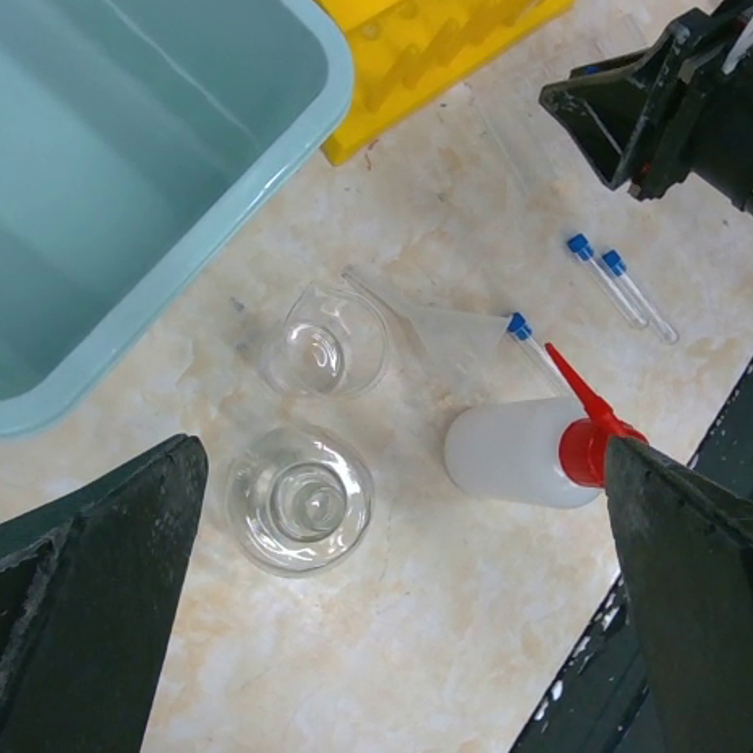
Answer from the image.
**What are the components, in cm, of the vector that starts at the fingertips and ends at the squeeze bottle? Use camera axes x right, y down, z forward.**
(6.4, 2.3, 21.4)

